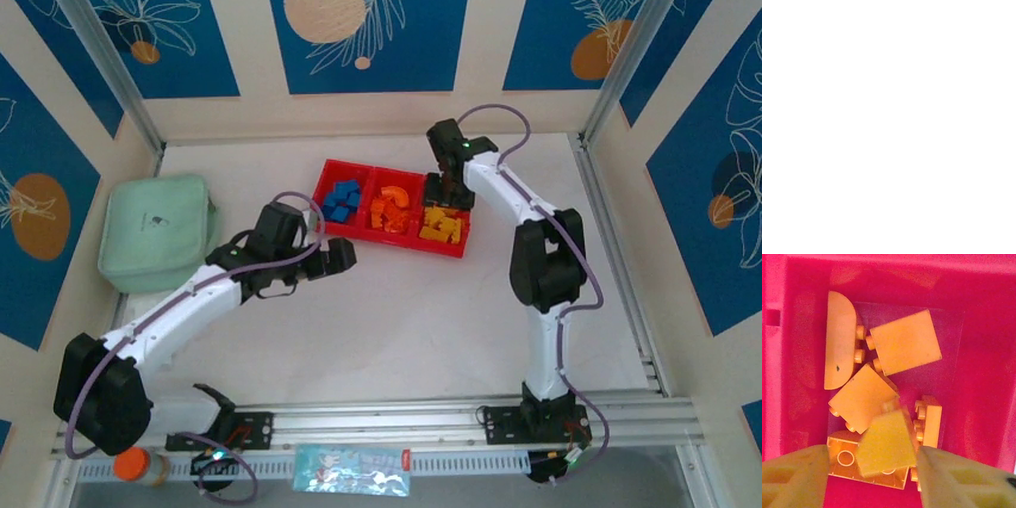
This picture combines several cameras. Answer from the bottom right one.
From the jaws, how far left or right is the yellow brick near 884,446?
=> right 0.5 cm
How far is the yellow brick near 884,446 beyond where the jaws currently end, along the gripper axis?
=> 1.1 cm
